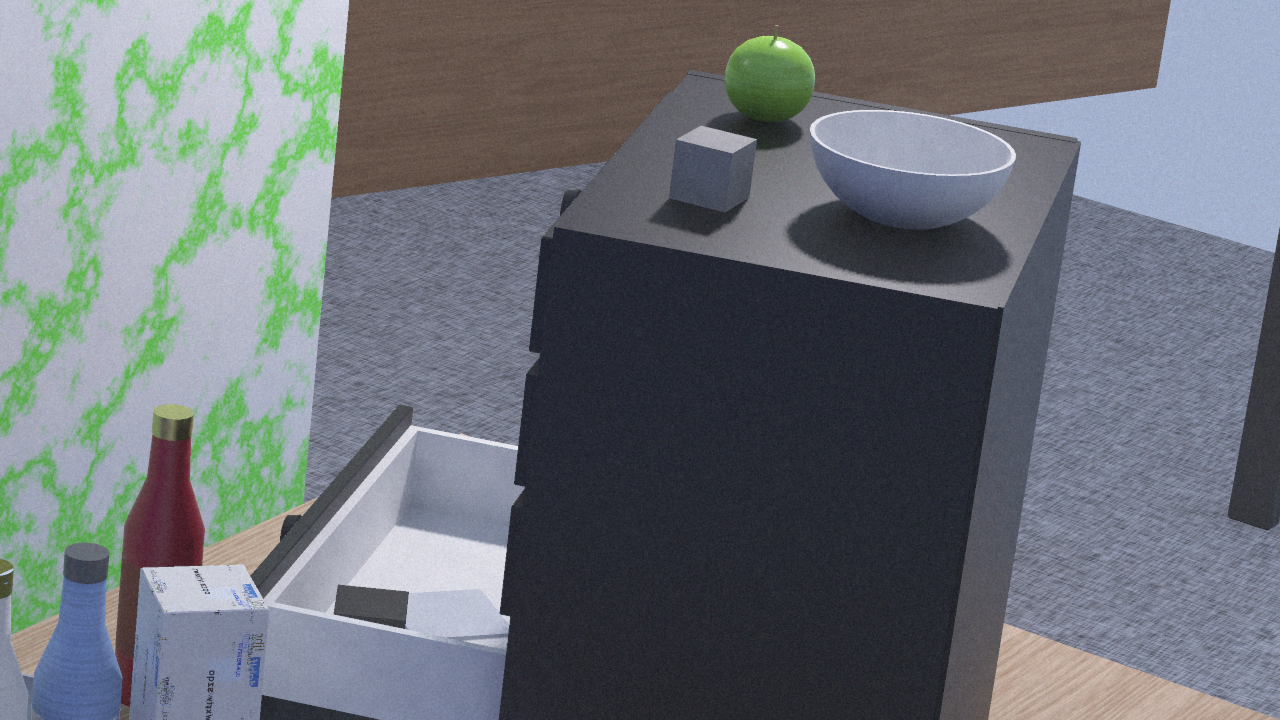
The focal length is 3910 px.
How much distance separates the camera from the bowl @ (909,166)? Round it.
2.7 m.
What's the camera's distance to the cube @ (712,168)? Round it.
2.6 m.
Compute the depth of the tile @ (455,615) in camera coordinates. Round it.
2.9 m.
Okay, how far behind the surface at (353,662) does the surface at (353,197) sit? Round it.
4.2 m.
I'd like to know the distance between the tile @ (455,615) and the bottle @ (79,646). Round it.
0.3 m.
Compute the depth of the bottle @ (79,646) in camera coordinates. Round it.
2.6 m.
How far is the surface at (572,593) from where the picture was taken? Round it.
2.6 m.
